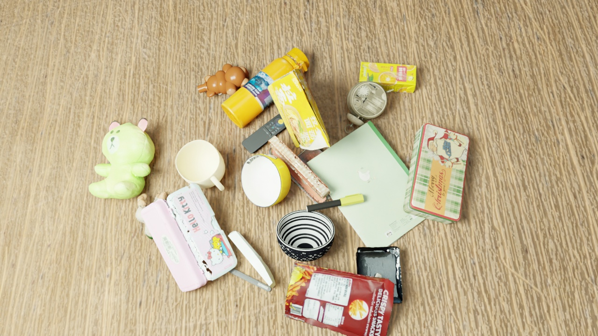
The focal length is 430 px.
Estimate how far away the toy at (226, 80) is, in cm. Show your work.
Endpoints: (206, 95), (246, 69)
Physical size ≈ 11.9 cm
Size in pixels = √((246 − 206)² + (95 − 69)²) = 48 px
Distance from the camera = focal length × physical size / size in pixels = 430 × 11.9 / 48 = 106.6 cm
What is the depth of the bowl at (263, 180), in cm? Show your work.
Endpoints: (264, 154), (264, 207)
Physical size ≈ 11.8 cm
Size in pixels = 207 − 154 = 53 px
Distance from the camera = focal length × physical size / size in pixels = 430 × 11.8 / 53 = 95.7 cm
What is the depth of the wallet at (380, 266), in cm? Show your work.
Endpoints: (393, 246), (394, 303)
Physical size ≈ 11.6 cm
Size in pixels = √((394 − 393)² + (303 − 246)²) = 57 px
Distance from the camera = focal length × physical size / size in pixels = 430 × 11.6 / 57 = 87.5 cm
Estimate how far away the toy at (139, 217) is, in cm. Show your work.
Endpoints: (165, 192), (149, 238)
Physical size ≈ 10.8 cm
Size in pixels = √((165 − 149)² + (238 − 192)²) = 49 px
Distance from the camera = focal length × physical size / size in pixels = 430 × 10.8 / 49 = 94.8 cm
